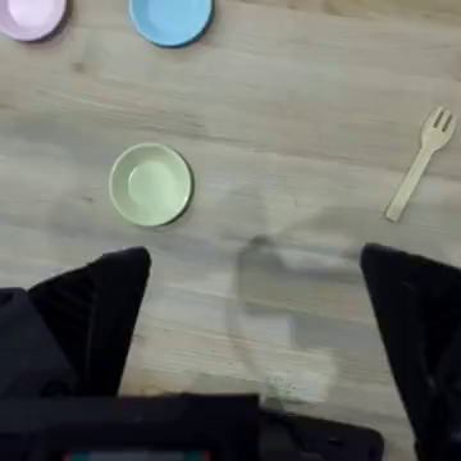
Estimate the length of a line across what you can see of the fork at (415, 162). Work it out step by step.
Actual span: about 10.6 cm
Edge pixels: (386, 208), (449, 112)
Span in pixels = sqrt((449 - 386)^2 + (208 - 112)^2) = 115 px
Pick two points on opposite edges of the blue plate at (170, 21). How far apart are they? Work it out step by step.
Actual span: about 7.2 cm
Edge pixels: (133, 23), (208, 23)
Span in pixels = 208 - 133 = 75 px
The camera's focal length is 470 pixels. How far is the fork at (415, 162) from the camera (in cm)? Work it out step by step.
Distance = focal length * actual span / span in pixels = 470 * 10.6 / 115 = 43.3 cm
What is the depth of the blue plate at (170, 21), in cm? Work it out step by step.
Distance = focal length * actual span / span in pixels = 470 * 7.2 / 75 = 45.1 cm
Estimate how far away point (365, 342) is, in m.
0.440
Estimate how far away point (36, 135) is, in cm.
46.4
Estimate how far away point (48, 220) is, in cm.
46.2
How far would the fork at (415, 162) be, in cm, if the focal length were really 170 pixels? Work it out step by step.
Distance = focal length * actual span / span in pixels = 170 * 10.6 / 115 = 15.7 cm
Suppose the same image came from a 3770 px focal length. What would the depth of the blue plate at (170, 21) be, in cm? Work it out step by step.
Distance = focal length * actual span / span in pixels = 3770 * 7.2 / 75 = 361.9 cm
